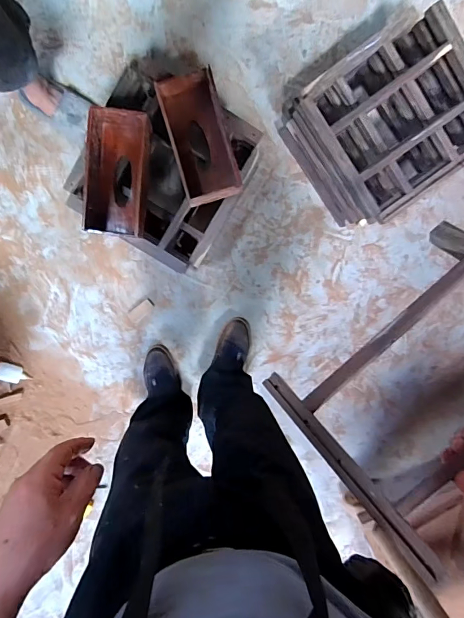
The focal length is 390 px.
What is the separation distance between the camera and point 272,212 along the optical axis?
1.160 metres

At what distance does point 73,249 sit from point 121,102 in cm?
43.3

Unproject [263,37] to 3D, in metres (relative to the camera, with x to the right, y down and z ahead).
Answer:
(0.086, -0.755, 1.082)

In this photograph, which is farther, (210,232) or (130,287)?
(130,287)

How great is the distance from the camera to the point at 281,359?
4.088 ft

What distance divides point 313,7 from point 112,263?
907 millimetres

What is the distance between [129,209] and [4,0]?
442 mm

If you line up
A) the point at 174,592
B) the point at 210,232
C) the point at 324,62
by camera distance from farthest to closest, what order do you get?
1. the point at 324,62
2. the point at 210,232
3. the point at 174,592

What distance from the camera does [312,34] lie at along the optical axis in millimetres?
1087

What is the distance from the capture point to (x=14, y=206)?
1098 millimetres

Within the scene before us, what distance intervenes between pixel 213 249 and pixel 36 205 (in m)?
0.537

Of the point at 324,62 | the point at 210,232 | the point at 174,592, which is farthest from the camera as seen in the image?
the point at 324,62

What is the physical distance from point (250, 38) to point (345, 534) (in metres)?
1.611

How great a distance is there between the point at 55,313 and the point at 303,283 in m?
0.768

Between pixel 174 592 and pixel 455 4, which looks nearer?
pixel 174 592

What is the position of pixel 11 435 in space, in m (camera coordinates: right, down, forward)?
(-0.705, 0.405, 1.189)

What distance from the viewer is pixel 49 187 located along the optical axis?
3.600 feet

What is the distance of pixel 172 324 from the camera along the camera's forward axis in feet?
3.912

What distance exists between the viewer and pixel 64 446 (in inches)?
14.78

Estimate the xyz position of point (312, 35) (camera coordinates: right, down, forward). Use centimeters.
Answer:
(22.2, -76.0, 108.8)

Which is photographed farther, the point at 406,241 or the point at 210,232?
the point at 406,241

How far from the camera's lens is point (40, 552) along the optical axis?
31.0 cm

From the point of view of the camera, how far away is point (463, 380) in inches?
50.38
